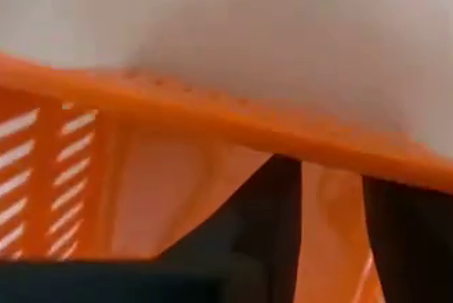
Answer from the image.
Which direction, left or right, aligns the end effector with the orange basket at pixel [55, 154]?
left

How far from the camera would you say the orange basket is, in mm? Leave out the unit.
114

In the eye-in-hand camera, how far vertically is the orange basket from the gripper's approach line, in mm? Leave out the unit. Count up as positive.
1

